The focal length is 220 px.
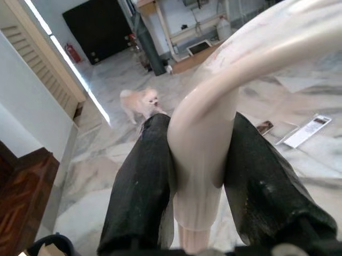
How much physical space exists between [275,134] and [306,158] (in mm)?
181

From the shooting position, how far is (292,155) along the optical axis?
0.916m

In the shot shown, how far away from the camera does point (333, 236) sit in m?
0.072

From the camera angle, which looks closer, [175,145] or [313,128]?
[175,145]

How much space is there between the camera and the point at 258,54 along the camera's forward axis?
7.2cm

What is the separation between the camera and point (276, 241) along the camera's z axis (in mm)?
76

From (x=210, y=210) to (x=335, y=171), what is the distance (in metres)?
0.941

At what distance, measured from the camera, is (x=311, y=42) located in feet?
0.211

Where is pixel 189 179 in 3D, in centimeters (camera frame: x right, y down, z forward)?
(0.6, 2.0, 7.6)

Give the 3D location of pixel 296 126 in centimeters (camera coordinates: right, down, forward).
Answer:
(60.3, 1.3, 102.6)

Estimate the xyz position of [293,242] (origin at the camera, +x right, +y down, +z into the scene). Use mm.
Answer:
(42, 40, 72)

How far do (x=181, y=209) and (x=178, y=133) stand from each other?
0.048 metres

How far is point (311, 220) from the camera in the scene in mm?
72

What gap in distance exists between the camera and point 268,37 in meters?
0.071

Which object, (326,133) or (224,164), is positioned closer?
(224,164)

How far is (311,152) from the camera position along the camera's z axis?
897 millimetres

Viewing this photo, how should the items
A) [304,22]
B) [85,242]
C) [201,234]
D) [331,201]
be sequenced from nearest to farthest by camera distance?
[304,22] → [201,234] → [331,201] → [85,242]

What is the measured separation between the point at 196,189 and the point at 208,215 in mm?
28

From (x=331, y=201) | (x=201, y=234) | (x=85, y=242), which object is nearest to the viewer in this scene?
(x=201, y=234)

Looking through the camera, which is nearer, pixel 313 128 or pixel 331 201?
pixel 331 201

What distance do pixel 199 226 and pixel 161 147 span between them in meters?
0.061

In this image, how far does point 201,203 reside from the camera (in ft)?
0.296

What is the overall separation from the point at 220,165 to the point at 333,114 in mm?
1192
